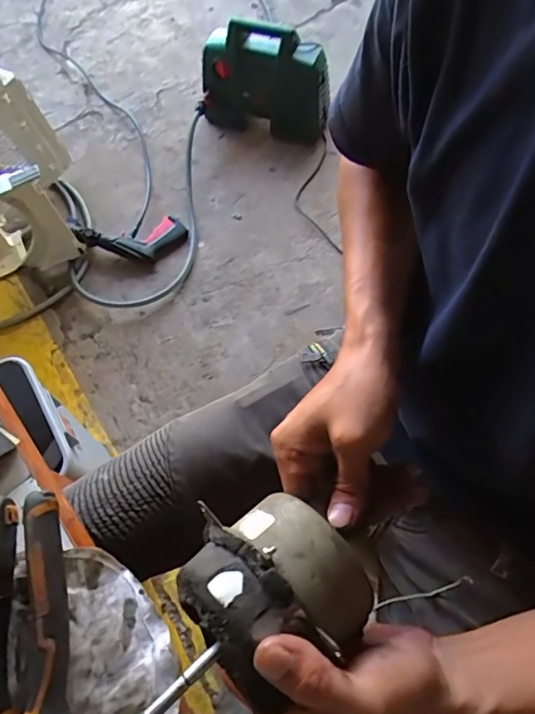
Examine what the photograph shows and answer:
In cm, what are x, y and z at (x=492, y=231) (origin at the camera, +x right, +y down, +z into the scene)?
(12.4, -6.9, 28.0)

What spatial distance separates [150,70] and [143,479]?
1.605 meters

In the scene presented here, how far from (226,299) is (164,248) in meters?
0.218

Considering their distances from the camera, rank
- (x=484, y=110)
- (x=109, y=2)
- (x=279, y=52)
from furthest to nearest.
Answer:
(x=109, y=2) > (x=279, y=52) > (x=484, y=110)

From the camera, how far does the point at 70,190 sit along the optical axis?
1439 millimetres

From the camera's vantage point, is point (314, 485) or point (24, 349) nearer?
point (314, 485)

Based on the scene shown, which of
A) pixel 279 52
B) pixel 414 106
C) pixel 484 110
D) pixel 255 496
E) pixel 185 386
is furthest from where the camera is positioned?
pixel 279 52

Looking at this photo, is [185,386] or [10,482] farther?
[185,386]

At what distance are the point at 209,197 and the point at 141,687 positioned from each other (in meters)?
1.294

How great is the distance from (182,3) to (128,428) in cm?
160.5

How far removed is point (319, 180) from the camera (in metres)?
1.440

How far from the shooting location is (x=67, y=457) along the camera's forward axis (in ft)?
2.377

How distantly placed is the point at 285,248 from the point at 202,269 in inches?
8.93

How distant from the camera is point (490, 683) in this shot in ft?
0.991

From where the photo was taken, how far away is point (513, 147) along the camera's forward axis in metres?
0.255

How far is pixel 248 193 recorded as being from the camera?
4.688ft

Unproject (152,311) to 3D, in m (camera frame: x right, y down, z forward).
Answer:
(-0.287, -0.113, 1.274)

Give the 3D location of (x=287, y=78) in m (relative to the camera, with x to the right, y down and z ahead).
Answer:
(0.054, -0.742, 1.355)

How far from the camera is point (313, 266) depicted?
4.323 feet

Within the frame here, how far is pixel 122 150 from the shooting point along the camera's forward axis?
1515mm

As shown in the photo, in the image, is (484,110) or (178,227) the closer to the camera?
(484,110)

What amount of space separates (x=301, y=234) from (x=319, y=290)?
190mm

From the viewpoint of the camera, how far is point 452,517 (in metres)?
0.475
